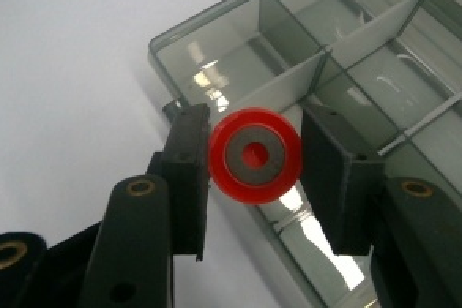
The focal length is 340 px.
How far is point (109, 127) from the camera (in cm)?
18.6
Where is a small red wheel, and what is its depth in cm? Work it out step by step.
Position in the image: (254, 141)
Endpoints: (255, 108), (255, 202)
Apparent size = 202 - 108 = 94 px
True size ≈ 2.4 cm
Distance = focal length × true size / apparent size = 340 × 2.4 / 94 = 8.7 cm
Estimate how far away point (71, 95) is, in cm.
19.4
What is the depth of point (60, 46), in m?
0.208
